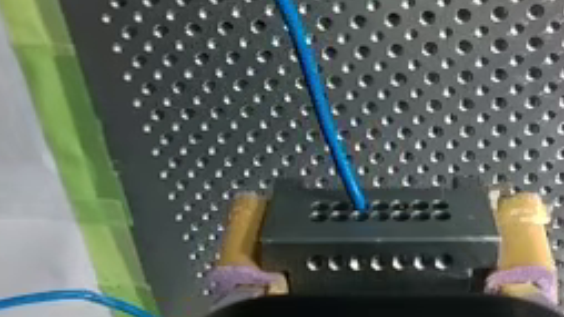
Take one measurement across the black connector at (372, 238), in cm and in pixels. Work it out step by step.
True size ~ 4.0 cm
Endpoints: (260, 238), (496, 238)
Apparent size = 496 - 260 = 236 px
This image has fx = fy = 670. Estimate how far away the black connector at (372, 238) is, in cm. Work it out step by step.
Distance = focal length * true size / apparent size = 670 * 4.0 / 236 = 11.4 cm
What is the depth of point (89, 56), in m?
0.418
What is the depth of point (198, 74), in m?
0.418
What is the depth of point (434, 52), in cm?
39.5
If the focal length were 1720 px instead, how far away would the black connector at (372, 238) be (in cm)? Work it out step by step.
Distance = focal length * true size / apparent size = 1720 * 4.0 / 236 = 29.2 cm
